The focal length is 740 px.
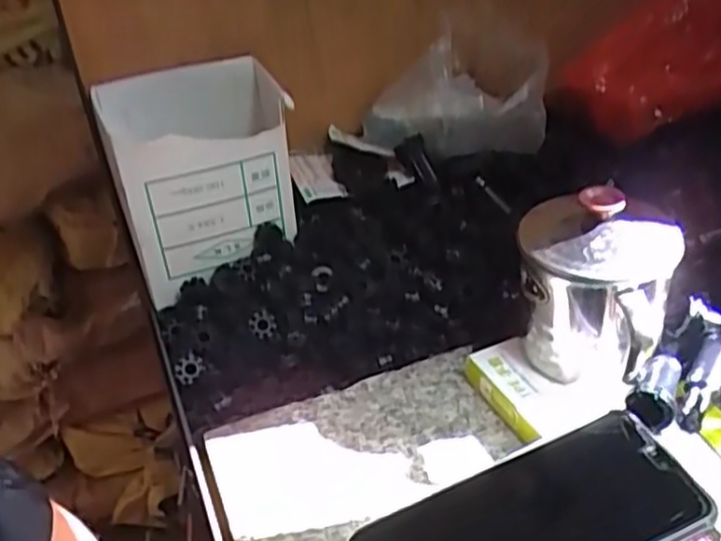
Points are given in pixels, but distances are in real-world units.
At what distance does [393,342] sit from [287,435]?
10.2 centimetres

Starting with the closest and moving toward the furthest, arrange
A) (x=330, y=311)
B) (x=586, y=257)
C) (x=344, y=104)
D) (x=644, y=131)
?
(x=586, y=257) → (x=330, y=311) → (x=644, y=131) → (x=344, y=104)

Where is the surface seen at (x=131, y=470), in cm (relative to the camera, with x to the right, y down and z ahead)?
(-40.4, 35.4, 130.7)

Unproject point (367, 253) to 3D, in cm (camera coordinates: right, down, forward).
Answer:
(0.5, -1.3, 53.7)

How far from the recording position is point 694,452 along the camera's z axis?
0.368 m

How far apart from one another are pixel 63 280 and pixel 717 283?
3.040ft

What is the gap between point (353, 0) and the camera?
536mm

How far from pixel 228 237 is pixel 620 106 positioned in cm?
34.2

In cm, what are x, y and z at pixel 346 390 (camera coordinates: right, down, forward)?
(-0.9, 7.4, 45.3)

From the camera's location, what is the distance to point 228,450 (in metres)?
0.422

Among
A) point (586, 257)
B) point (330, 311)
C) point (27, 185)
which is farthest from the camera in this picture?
point (27, 185)

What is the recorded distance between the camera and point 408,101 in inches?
22.72

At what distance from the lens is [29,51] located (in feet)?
3.043

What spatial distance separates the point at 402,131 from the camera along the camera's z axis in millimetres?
582

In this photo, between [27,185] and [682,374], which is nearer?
[682,374]

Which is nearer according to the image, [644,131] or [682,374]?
[682,374]

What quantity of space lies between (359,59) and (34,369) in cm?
69.5

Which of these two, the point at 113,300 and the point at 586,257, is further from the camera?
the point at 113,300

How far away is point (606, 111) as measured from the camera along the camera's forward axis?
61.9 cm

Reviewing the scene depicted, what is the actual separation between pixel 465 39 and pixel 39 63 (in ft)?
1.994

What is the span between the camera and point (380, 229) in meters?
0.543

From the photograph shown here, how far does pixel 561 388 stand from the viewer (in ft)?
1.354

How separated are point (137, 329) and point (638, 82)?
2.620 feet
